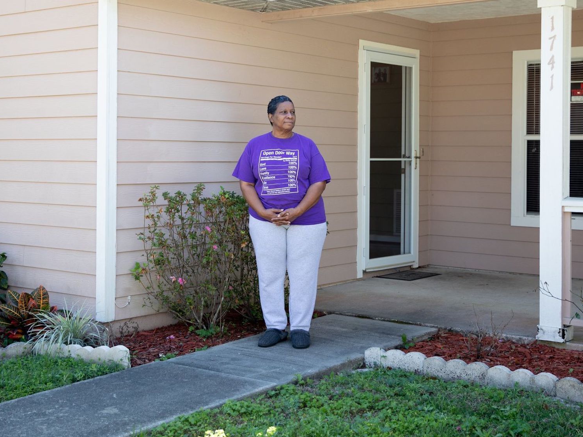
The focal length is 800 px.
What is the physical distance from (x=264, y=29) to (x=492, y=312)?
2.90 metres

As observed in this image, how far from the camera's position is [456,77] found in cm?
830

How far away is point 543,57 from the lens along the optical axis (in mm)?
5133

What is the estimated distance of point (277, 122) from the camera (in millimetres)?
5159

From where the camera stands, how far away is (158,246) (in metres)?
5.52

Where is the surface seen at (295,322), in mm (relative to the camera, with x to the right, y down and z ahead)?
(28, 677, 5213)

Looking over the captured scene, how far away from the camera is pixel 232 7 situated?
20.3ft

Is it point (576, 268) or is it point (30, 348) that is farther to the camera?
point (576, 268)

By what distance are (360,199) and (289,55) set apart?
164 cm

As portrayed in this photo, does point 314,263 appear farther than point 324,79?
No

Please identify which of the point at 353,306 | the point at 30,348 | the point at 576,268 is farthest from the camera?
the point at 576,268

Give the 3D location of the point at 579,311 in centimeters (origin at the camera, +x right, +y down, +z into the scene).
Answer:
(213, 69, 596)

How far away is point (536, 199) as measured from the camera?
26.1 ft

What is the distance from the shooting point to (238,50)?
20.7ft

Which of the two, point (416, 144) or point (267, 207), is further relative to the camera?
point (416, 144)

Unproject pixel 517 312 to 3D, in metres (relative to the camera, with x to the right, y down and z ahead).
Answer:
(1.73, 0.72, 6.16)

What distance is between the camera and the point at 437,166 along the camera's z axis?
334 inches

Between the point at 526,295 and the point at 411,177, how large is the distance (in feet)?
6.17

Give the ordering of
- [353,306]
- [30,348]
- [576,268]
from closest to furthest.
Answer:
1. [30,348]
2. [353,306]
3. [576,268]

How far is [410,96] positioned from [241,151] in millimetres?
2495

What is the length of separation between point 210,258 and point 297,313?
29.3 inches

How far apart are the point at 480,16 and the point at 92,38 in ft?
13.7

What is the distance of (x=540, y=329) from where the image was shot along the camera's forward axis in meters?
5.23
